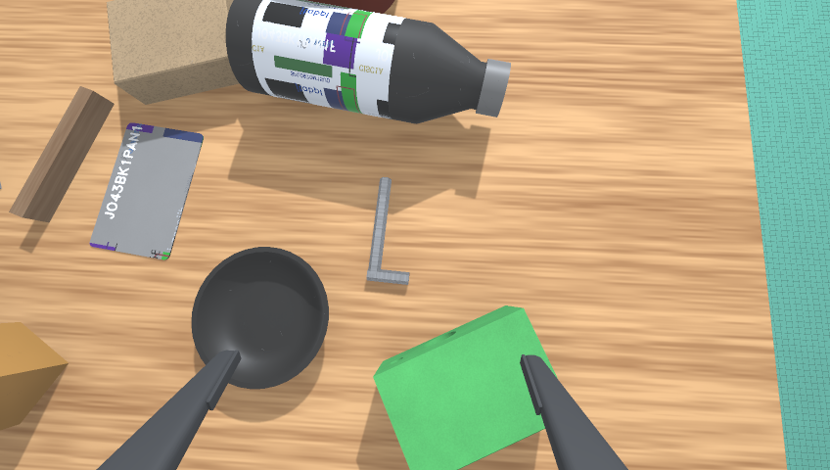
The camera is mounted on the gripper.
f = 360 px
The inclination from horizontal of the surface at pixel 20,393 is 90 degrees.
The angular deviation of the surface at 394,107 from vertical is 14 degrees.
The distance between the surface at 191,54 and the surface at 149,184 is 8.7 cm.
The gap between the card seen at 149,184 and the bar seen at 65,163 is 1.7 cm.
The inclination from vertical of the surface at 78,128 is 1 degree.
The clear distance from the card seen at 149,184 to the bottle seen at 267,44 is 4.7 cm.
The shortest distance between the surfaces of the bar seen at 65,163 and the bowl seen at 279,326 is 12.2 cm.
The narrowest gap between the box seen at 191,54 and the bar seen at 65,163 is 2.2 cm.
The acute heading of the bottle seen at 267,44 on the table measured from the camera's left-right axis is 13 degrees.
